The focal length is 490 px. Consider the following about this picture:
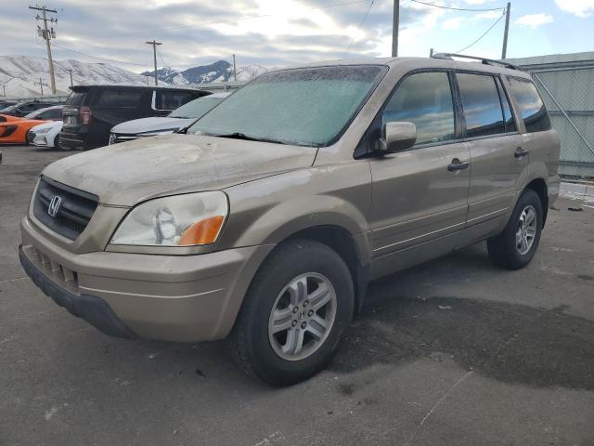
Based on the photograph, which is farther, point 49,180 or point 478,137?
point 478,137

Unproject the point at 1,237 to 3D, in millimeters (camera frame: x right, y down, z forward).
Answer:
(-3406, 166, 5590)

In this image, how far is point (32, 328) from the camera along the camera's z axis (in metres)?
3.32

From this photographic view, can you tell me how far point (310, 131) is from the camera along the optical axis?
9.59 ft

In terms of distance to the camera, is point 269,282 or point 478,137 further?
point 478,137

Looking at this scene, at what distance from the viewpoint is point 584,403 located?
8.30 ft

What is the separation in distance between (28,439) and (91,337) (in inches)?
39.9

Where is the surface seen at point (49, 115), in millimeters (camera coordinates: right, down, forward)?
(-8810, -3818, 17281)

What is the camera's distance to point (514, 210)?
4.34 meters

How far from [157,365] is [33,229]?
1065mm

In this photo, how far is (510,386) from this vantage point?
2680 millimetres

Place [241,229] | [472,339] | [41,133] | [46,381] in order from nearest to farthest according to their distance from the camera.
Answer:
[241,229] < [46,381] < [472,339] < [41,133]

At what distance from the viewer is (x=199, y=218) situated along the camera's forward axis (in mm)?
2188

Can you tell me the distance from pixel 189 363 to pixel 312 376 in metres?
0.75

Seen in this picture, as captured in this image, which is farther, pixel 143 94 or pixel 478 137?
pixel 143 94

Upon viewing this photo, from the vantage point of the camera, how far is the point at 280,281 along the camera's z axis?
7.93 feet

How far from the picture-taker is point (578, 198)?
8.66m

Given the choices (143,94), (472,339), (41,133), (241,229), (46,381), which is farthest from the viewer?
(41,133)

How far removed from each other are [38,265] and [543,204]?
173 inches

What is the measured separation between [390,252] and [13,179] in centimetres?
927

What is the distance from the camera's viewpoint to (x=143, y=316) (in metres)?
2.19

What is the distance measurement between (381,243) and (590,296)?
221 cm

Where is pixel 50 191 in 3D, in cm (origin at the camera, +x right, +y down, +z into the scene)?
(-142, -18, 279)
